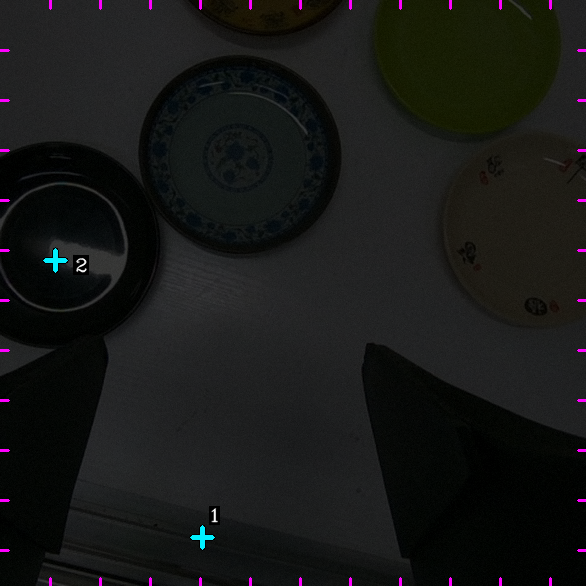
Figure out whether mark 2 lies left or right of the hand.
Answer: Left.
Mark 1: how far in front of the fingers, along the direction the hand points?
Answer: 0.6 cm.
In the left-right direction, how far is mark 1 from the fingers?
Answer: Left 3.0 cm.
